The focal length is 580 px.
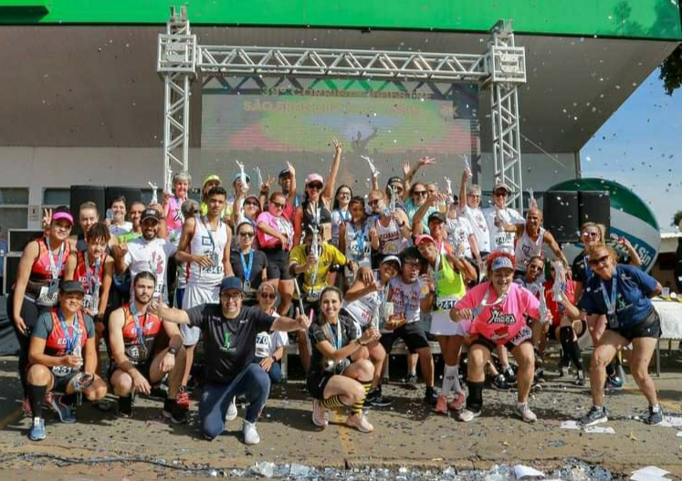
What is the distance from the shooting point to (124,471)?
12.1 ft

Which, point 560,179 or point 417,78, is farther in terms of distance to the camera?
point 560,179

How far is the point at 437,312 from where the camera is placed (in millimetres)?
5520

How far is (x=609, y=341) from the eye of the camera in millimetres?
4965

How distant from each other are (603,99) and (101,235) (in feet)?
48.9

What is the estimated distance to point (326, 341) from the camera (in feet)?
15.2

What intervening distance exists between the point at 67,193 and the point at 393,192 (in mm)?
12809

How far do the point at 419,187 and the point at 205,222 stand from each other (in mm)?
2965

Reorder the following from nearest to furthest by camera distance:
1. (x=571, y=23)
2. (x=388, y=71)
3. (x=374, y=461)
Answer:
(x=374, y=461), (x=388, y=71), (x=571, y=23)

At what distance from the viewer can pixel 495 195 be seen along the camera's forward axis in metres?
7.60

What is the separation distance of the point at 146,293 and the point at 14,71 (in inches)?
486

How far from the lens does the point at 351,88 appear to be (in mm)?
12586

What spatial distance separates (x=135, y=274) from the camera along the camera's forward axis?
518 centimetres

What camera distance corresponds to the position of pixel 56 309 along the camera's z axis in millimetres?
4574

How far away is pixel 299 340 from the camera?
18.6 ft

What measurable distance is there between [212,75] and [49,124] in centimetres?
641

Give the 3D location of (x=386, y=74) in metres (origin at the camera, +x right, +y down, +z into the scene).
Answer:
(0.95, -3.44, 12.03)

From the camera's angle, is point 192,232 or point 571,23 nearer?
point 192,232

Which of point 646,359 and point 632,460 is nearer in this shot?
point 632,460

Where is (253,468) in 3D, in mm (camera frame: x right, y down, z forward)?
(-573, 1492, 3797)

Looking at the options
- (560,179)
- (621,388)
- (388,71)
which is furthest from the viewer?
(560,179)

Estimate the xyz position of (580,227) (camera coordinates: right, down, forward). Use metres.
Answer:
(3.68, -0.20, 8.93)

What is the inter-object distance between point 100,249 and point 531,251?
4.75 meters
